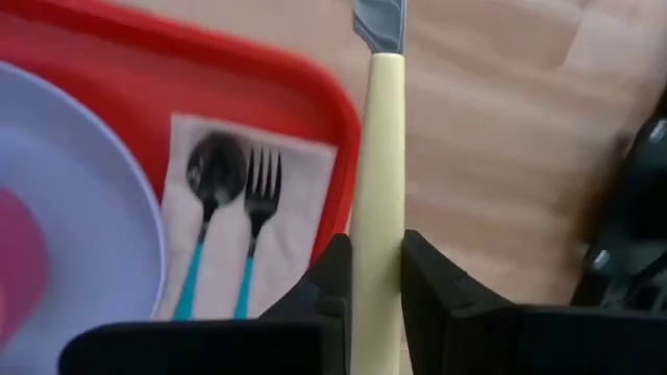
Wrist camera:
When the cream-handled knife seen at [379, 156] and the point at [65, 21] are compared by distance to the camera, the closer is the cream-handled knife seen at [379, 156].
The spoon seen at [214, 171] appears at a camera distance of 24.8 cm.
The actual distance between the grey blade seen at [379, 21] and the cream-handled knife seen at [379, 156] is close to 3.9 cm.
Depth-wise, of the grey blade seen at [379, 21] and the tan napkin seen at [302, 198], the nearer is the grey blade.
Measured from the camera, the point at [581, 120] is 27.3 cm away.
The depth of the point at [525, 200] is 28.5 cm.
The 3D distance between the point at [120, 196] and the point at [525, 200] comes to 32.3 cm.
